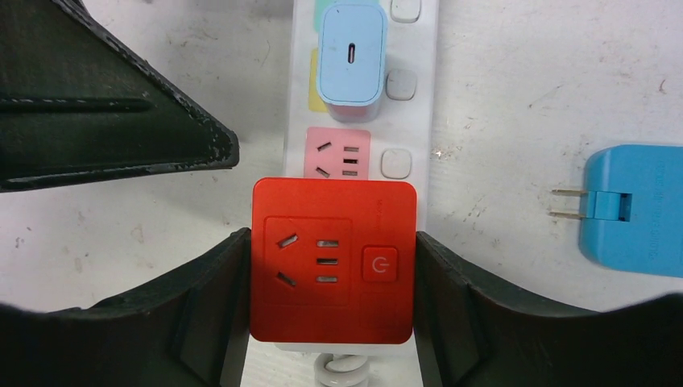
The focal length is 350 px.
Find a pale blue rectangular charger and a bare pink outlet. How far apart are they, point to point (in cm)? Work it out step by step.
Pale blue rectangular charger: pixel (631, 197), depth: about 17.5 cm
Bare pink outlet: pixel (337, 147), depth: about 18.3 cm
Difference across the image: about 15.2 cm
Depth difference = 18.3 - 17.5 = 0.8 cm
Total distance = sqrt(difference across the image^2 + depth difference^2) = sqrt(15.2^2 + 0.8^2) = 15.2 cm
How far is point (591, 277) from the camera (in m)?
0.19
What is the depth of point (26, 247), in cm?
27.8
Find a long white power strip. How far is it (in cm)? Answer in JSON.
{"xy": [399, 129], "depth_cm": 18.4}
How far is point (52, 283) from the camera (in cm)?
27.2
